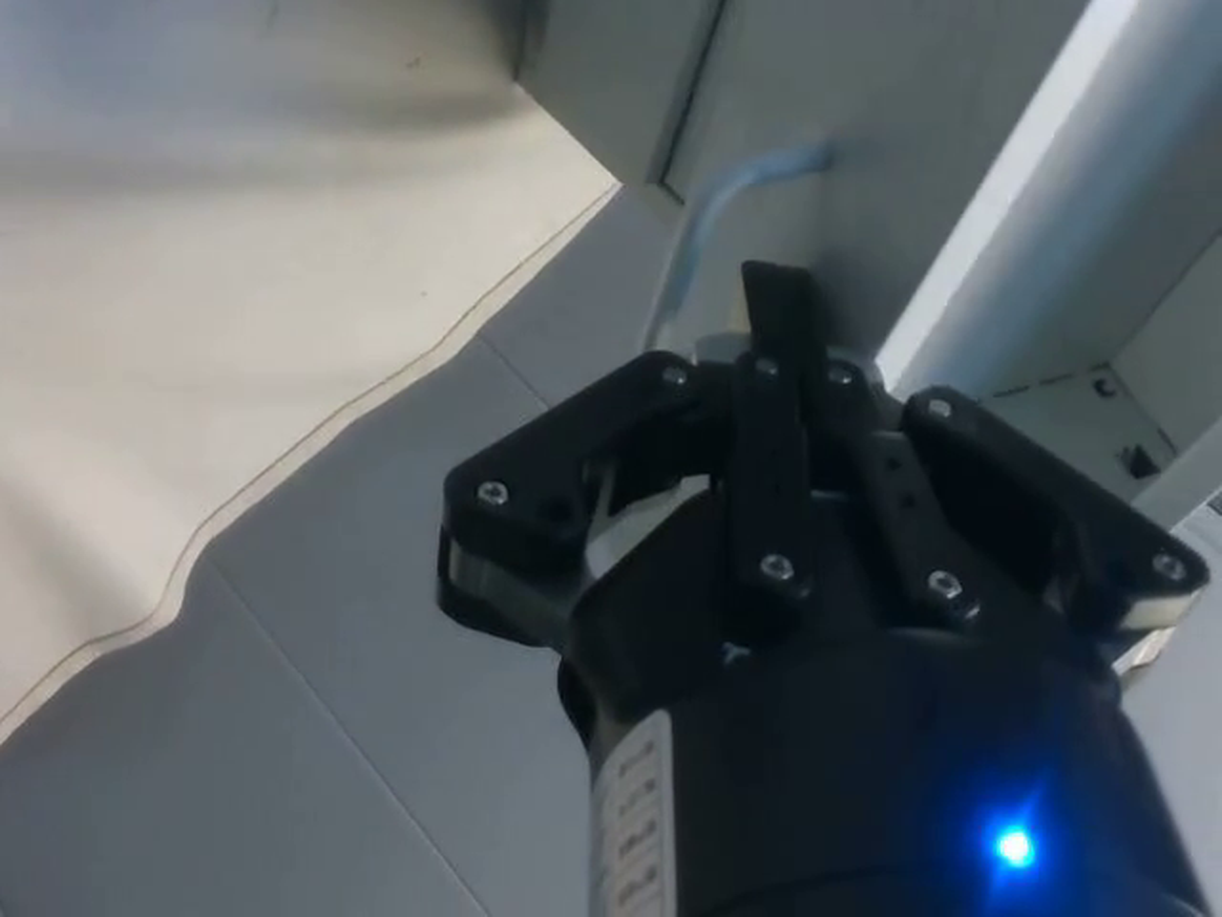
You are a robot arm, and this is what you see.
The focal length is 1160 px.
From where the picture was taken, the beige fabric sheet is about 490 mm away.
